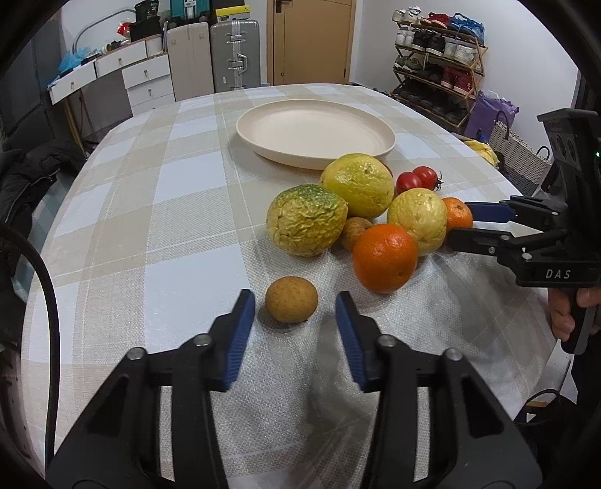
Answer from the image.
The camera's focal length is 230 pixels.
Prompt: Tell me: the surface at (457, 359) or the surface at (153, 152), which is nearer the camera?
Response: The surface at (457, 359).

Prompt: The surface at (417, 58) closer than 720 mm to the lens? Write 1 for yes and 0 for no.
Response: 0

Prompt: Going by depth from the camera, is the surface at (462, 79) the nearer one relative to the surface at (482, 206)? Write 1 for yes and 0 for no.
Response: 0

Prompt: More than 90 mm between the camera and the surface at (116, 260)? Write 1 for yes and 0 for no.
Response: 1

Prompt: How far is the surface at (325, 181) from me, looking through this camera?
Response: About 197 mm.

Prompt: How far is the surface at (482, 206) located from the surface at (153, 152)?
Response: About 471 mm.

